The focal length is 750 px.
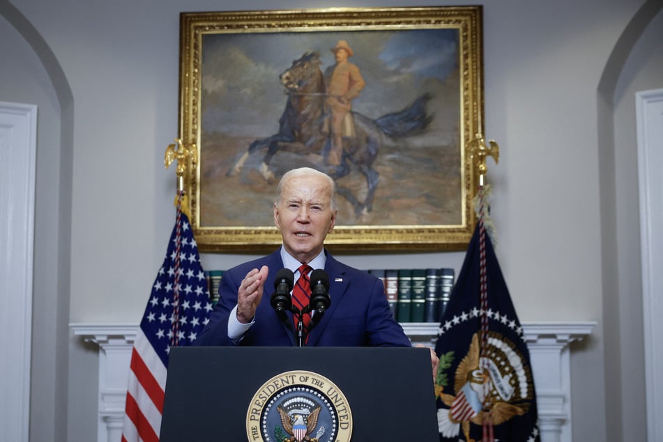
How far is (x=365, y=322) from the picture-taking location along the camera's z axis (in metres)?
2.82

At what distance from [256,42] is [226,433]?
4040mm

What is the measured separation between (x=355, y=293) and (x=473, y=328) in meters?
2.33

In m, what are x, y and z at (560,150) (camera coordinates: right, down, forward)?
(1.64, -0.50, 5.36)

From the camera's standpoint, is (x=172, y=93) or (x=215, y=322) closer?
(x=215, y=322)

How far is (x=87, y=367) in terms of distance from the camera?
212 inches

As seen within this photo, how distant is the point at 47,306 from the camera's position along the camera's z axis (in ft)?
18.1

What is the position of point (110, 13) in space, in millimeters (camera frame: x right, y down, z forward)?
(-1646, -1545, 5582)

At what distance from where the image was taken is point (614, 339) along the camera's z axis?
5328mm

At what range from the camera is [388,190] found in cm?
539

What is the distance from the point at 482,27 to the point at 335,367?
3.98 m

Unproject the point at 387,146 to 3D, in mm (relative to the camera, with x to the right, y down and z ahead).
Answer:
(404, -542, 5422)

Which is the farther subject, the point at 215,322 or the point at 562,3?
the point at 562,3

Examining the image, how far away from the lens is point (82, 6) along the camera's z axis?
556 centimetres

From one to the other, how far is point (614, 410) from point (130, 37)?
14.5 feet

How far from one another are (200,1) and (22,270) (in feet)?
7.81

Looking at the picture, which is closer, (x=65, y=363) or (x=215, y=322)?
(x=215, y=322)

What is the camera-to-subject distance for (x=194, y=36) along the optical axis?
5504mm

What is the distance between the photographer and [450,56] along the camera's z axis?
5.45m

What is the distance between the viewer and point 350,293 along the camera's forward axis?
2850 millimetres

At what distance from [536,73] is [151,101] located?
9.28 ft
